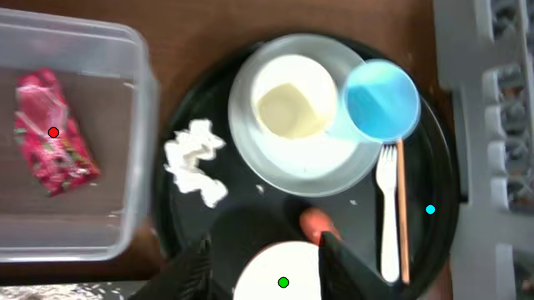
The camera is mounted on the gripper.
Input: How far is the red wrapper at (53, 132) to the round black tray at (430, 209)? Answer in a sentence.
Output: It comes to 44.8 centimeters.
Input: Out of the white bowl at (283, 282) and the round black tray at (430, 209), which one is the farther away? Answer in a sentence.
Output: The round black tray is further away.
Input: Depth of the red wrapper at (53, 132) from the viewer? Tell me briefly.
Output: About 28.0 centimeters.
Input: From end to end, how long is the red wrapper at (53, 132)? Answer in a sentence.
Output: It comes to about 12.6 centimeters.
